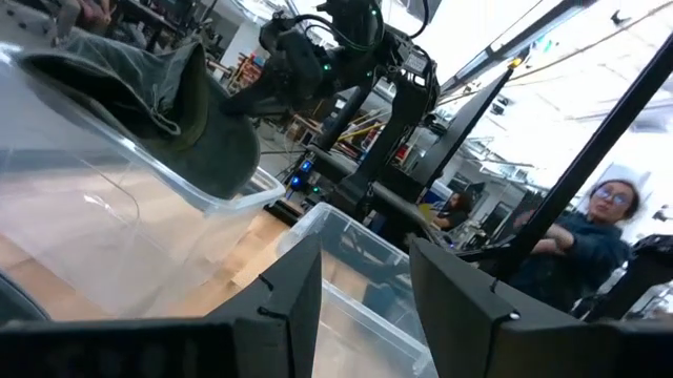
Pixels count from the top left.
Only counting the approach direction, the fabric at (153, 95) is forward of the fingertip plane by twenty-eight centimetres.
Compared with the jaws, the fabric at (153, 95) is off to the left.
